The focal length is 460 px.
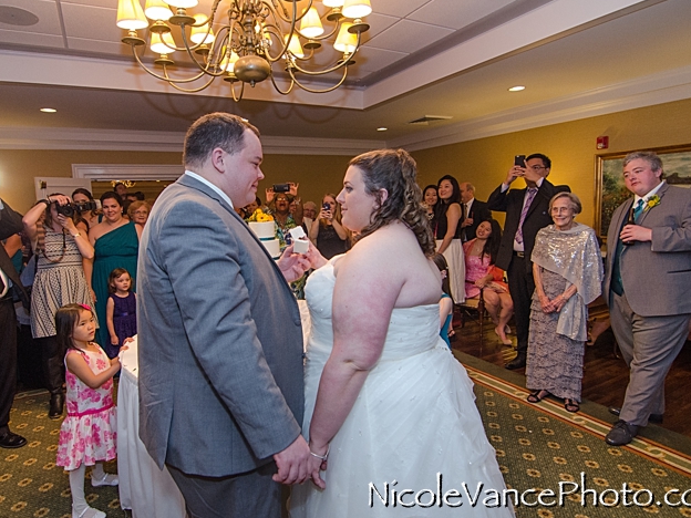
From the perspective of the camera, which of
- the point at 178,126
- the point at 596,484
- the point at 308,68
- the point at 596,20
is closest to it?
the point at 596,484

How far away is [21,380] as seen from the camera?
11.7 feet

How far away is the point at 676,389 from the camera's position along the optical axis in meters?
3.62

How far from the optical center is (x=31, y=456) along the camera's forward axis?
2516mm

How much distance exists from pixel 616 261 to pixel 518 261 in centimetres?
109

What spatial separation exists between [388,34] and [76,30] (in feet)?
7.22

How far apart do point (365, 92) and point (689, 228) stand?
132 inches

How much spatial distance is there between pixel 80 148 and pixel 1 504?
5.07 m

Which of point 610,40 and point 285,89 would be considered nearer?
point 610,40

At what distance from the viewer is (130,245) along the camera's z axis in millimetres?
3661

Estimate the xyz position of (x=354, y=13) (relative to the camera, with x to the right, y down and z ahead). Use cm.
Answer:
(4, -121, 223)

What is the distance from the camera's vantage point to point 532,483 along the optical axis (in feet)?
7.75

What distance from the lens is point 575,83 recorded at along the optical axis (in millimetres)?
4673

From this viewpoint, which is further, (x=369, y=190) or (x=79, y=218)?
(x=79, y=218)

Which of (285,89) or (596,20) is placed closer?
(596,20)

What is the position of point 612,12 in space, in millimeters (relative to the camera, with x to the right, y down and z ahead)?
(1553, -1441, 2756)

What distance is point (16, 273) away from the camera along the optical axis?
2.61 meters

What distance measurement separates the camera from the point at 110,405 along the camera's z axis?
2.10 m

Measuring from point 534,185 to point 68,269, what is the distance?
375cm

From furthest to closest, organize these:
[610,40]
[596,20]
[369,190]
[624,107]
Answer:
1. [624,107]
2. [610,40]
3. [596,20]
4. [369,190]

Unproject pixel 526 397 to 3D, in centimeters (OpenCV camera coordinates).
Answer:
(128, 99, 337)

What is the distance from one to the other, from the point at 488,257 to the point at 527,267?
1389mm

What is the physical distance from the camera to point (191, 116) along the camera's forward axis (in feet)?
17.4
